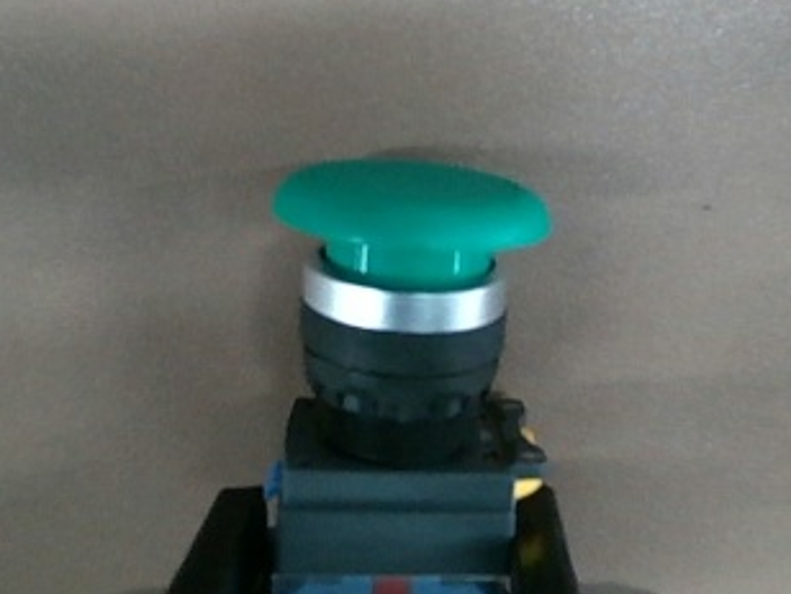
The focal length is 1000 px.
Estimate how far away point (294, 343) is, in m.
0.160
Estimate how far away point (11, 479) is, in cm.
16.2
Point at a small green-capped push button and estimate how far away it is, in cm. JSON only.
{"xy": [407, 225], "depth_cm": 13.1}
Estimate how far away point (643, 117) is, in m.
0.156
